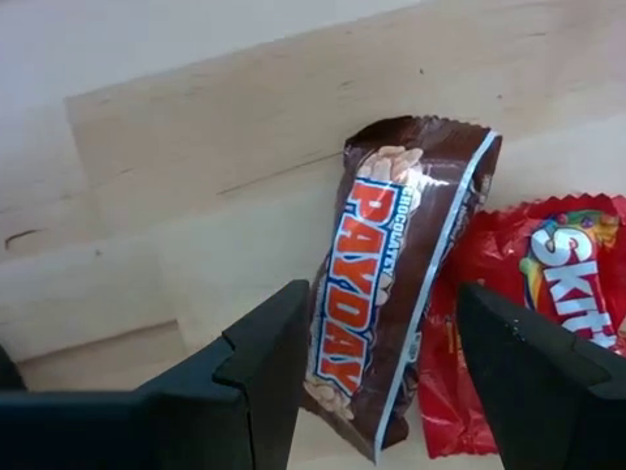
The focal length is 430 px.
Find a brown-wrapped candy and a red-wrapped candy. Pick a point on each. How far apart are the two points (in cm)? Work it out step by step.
Brown-wrapped candy: at (389, 273), depth ≈ 10.8 cm
Red-wrapped candy: at (571, 294), depth ≈ 11.5 cm
Gap across the image ≈ 5.1 cm
Depth gap = 11.5 - 10.8 = 0.7 cm
Distance = √(gap across the image² + depth gap²) = √(5.1² + 0.7²) = 5.1 cm
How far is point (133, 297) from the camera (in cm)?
13.9
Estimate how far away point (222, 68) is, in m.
0.127
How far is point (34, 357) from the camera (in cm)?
14.4
